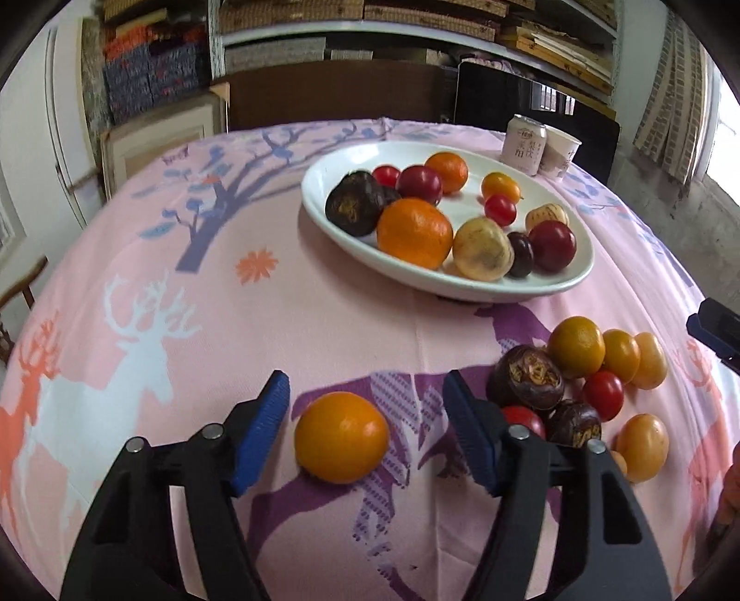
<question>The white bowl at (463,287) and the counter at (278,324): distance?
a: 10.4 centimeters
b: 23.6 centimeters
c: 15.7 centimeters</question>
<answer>a</answer>
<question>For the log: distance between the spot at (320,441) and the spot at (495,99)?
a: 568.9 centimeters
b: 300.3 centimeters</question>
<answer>b</answer>
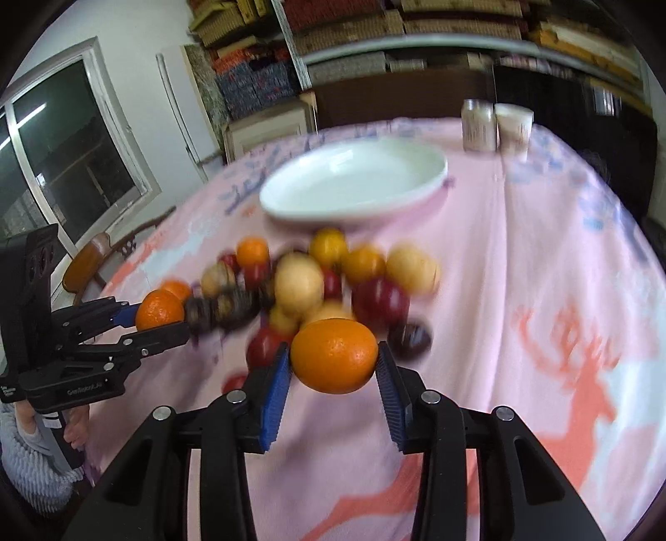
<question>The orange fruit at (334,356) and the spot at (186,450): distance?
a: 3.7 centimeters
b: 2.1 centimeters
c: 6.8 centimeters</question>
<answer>c</answer>
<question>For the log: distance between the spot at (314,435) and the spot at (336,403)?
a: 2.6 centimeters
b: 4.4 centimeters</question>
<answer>a</answer>
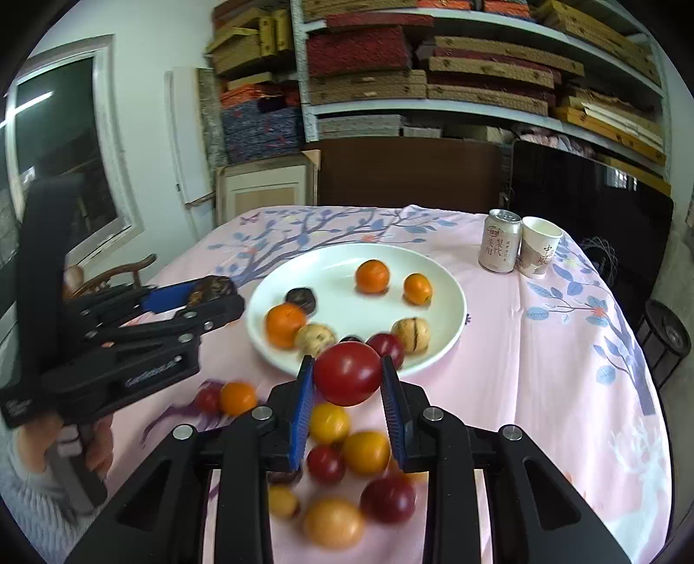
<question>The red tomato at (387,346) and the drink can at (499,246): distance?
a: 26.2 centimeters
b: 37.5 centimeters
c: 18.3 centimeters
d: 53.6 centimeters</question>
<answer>a</answer>
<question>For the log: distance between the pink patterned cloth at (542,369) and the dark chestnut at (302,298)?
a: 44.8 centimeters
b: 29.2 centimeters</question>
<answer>b</answer>
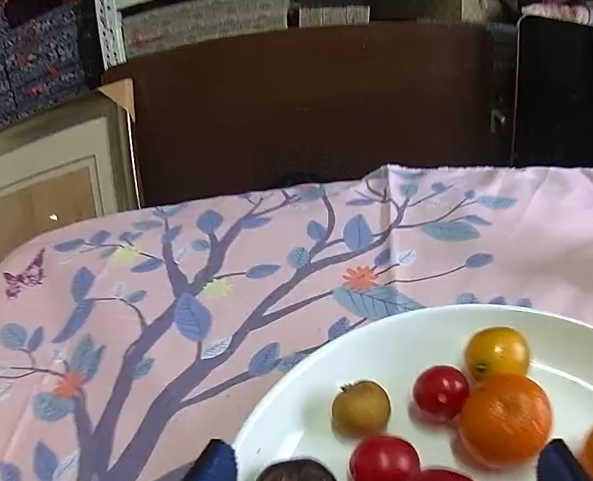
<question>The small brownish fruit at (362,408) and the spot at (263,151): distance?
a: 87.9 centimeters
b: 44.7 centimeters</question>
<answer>a</answer>
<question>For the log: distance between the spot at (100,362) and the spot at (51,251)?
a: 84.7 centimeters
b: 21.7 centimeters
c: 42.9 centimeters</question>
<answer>b</answer>
